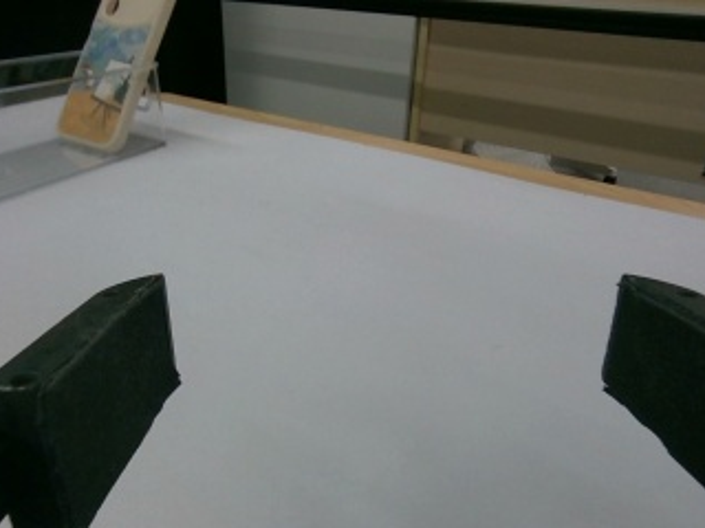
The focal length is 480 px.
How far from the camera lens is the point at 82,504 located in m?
0.064

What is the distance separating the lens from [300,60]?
5.295 feet

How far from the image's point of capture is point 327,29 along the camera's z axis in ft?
4.997

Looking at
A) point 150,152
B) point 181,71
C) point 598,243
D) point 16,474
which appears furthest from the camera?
point 181,71

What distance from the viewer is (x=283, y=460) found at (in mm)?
173

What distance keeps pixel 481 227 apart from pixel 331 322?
0.145 meters

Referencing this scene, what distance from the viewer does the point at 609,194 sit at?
1.469 feet

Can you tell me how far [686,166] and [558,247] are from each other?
1228 millimetres

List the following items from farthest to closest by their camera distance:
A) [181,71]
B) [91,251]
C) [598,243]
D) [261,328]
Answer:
1. [181,71]
2. [598,243]
3. [91,251]
4. [261,328]

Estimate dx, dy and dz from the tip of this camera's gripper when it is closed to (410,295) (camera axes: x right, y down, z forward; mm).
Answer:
(25, 11, 149)

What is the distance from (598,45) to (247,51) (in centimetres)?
112.2

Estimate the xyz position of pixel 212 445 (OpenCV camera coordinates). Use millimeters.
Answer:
(-53, 68, 178)

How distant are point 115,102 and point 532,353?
0.383m

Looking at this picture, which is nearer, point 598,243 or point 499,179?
point 598,243

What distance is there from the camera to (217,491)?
0.534 ft

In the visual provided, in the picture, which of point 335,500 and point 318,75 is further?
point 318,75

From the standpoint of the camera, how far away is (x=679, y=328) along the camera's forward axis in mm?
78

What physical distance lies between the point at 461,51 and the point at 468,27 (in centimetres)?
6.5

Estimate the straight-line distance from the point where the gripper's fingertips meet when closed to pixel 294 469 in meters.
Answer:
0.093

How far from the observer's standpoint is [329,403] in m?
0.197

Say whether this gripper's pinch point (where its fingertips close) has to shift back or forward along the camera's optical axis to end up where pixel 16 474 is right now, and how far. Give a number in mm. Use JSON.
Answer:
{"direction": "back", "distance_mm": 54}

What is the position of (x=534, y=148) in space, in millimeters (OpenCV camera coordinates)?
(539, -344, 1428)

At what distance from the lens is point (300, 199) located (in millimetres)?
363

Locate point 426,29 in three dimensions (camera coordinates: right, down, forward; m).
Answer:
(0.216, -0.690, 1.407)

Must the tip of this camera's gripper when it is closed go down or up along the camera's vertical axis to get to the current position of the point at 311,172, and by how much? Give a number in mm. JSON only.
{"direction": "up", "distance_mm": 85}

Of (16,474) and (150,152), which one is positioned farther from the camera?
(150,152)

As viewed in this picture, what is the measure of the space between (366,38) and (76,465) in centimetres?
159.0
